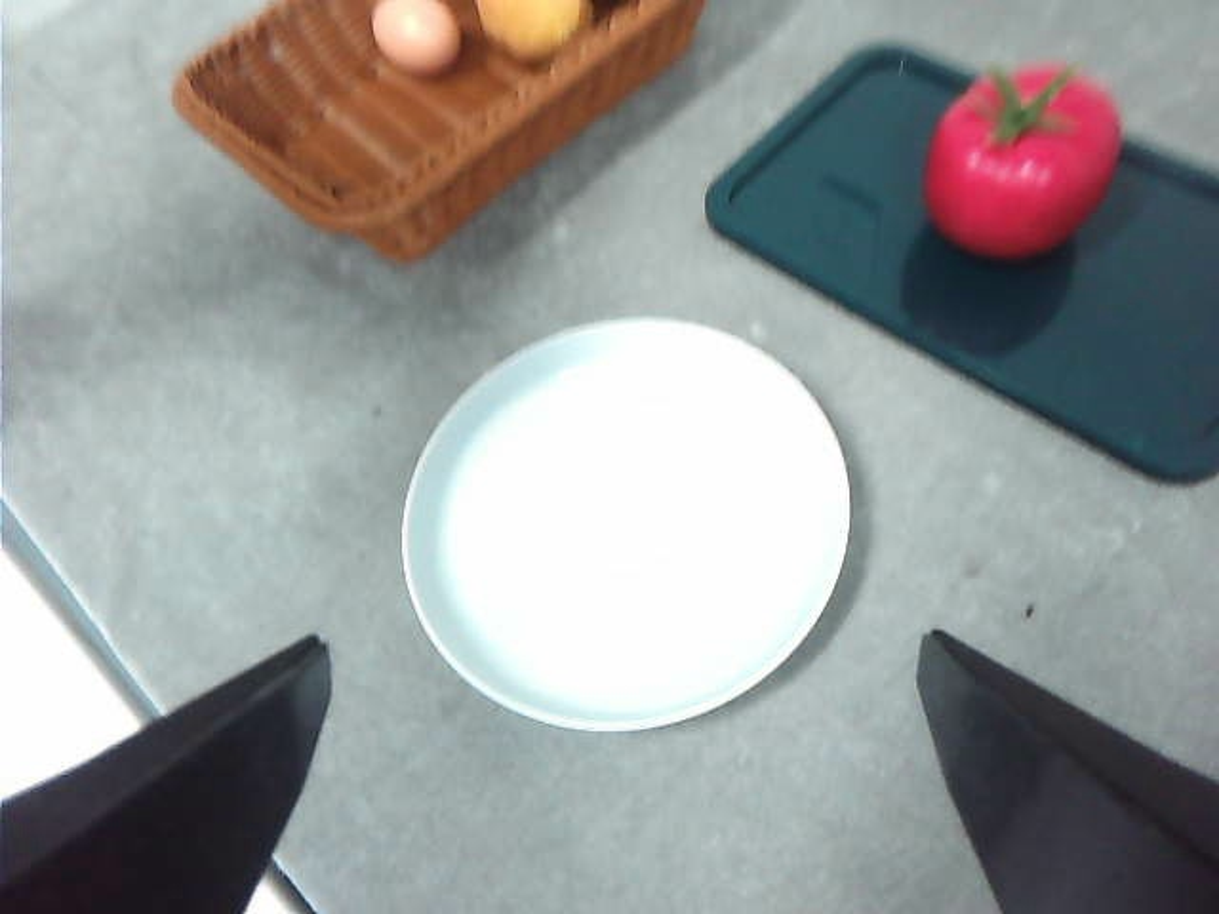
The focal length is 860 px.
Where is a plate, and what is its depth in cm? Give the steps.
Pixel: (629, 515)
Edge pixels: (404, 524), (848, 524)
Size in pixels = 848 - 404 = 444 px
True size ≈ 18.3 cm
Depth = focal length × true size / size in pixels = 860 × 18.3 / 444 = 35.4 cm
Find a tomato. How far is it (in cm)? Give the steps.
Pixel: (1021, 157)
Edge pixels: (941, 121), (1100, 200)
Size in pixels = √((1100 - 941)² + (200 - 121)²) = 178 px
True size ≈ 7.3 cm
Depth = focal length × true size / size in pixels = 860 × 7.3 / 178 = 35.3 cm
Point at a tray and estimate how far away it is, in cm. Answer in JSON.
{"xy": [1098, 332], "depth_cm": 37.6}
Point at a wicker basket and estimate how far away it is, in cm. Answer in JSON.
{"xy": [387, 157], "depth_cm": 50.3}
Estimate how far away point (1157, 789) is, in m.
0.080
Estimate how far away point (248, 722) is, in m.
0.100
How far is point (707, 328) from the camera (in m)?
0.404
